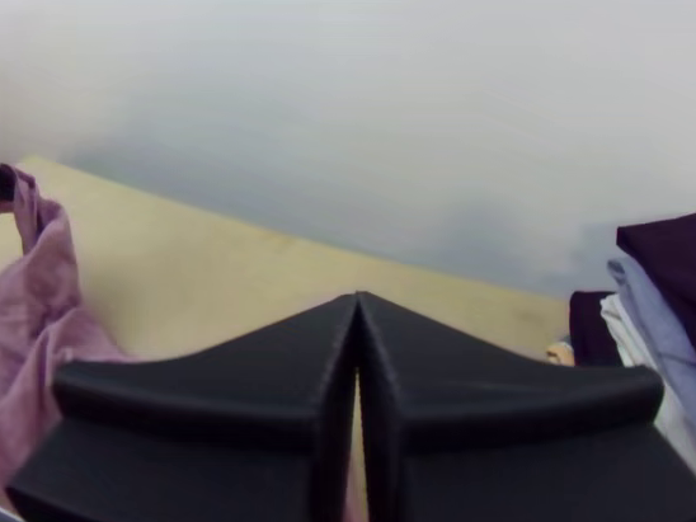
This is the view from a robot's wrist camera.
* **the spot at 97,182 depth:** 24.5 inches
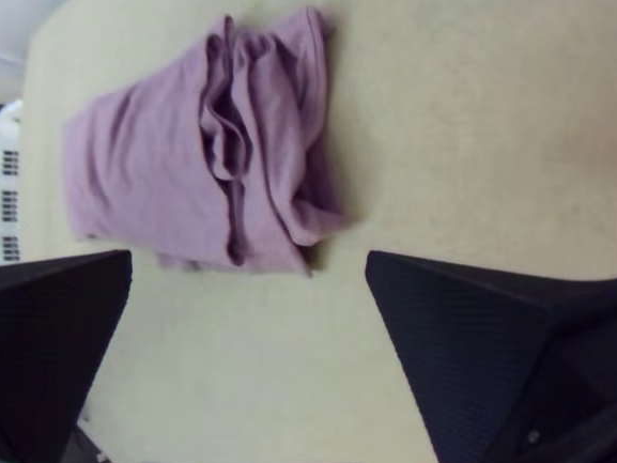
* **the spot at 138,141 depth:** 10.1 inches
